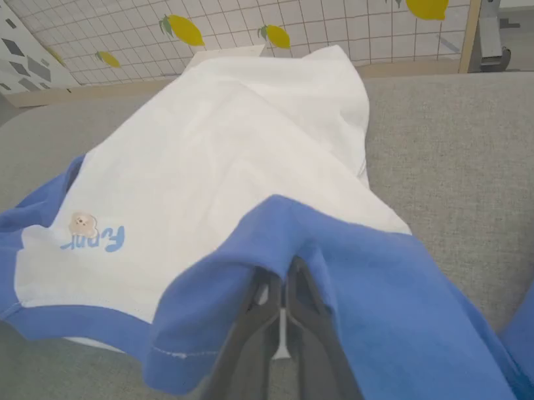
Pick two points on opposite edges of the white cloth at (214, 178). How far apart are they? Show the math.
Actual span ≈ 29.6 cm
Endpoints: (23, 244), (365, 127)
Span in the image = √((365 − 23)² + (244 − 127)²) = 361 px
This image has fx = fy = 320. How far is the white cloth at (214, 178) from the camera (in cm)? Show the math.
Depth = focal length × actual span ÷ span in the image = 320 × 29.6 ÷ 361 = 26.2 cm
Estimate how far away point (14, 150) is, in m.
0.451
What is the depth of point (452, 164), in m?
0.229
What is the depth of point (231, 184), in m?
0.247
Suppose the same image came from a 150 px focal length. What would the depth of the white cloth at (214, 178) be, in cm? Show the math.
Depth = focal length × actual span ÷ span in the image = 150 × 29.6 ÷ 361 = 12.3 cm
